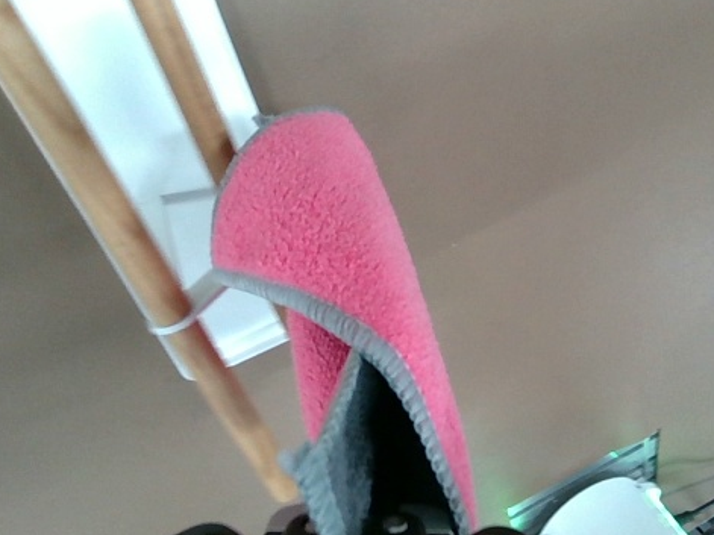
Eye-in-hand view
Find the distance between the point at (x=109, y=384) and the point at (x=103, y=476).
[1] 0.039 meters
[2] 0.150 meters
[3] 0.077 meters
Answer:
[3] 0.077 meters
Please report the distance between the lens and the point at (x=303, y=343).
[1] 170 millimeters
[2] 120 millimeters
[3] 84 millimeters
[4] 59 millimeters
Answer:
[1] 170 millimeters
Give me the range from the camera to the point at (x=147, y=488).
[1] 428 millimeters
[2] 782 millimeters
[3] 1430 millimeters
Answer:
[1] 428 millimeters
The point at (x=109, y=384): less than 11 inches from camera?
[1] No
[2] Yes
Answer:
[1] No
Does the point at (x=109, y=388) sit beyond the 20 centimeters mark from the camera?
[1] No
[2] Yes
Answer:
[2] Yes
